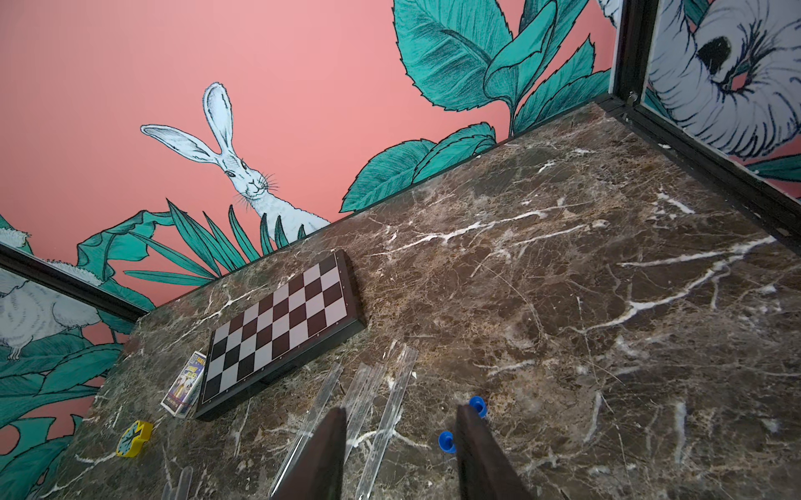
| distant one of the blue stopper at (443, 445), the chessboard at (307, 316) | The chessboard |
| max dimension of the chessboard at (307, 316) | 284 mm |
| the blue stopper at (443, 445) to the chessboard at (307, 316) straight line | 252 mm |
